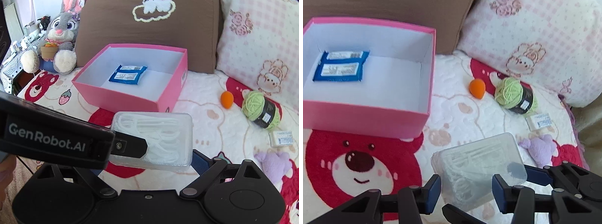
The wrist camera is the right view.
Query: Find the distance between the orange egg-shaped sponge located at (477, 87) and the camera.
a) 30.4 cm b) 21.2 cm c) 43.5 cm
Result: c)
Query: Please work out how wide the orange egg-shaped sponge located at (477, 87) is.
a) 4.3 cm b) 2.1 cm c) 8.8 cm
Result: a)
